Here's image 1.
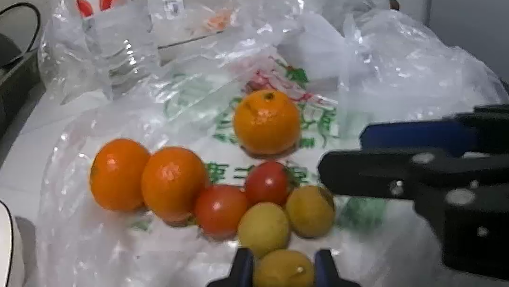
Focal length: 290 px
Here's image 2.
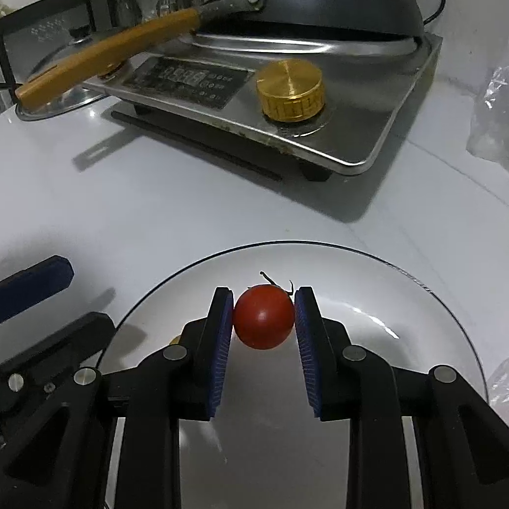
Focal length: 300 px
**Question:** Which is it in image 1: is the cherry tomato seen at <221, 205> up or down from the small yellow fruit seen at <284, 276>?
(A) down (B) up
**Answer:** (B)

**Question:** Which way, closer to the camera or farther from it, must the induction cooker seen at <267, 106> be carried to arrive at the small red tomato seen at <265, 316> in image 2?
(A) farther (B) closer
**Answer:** (B)

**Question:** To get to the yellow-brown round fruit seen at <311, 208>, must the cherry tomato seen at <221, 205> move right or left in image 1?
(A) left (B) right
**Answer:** (B)

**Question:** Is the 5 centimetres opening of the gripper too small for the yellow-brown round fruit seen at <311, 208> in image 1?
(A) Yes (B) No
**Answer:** (B)

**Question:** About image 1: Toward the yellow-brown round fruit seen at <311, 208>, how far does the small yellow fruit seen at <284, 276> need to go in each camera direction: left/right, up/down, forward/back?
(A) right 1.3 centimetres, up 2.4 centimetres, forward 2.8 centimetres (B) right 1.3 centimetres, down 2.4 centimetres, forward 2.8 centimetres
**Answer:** (A)

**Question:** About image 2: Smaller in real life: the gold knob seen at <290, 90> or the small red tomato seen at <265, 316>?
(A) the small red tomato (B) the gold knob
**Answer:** (A)

